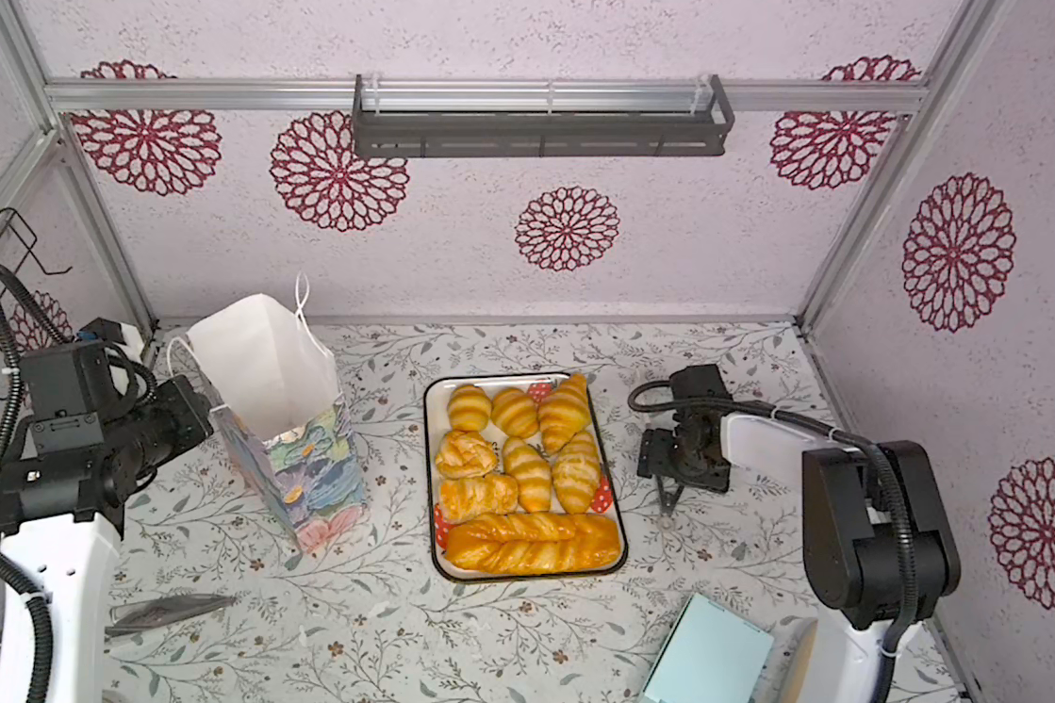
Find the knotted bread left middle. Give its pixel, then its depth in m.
(459, 453), 1.013 m
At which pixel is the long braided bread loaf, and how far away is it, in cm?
(493, 543), 92.6 cm
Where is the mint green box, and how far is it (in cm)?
(709, 657), 83.8 cm
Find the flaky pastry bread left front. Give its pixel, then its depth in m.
(464, 496), 0.968 m
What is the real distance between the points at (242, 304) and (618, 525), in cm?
58.5
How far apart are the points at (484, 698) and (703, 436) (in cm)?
40.5
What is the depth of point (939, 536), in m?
0.545
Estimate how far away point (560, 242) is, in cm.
117.6
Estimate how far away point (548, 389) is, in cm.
112.8
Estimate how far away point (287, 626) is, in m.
0.900
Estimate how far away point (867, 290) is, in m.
1.138
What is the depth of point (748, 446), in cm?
71.9
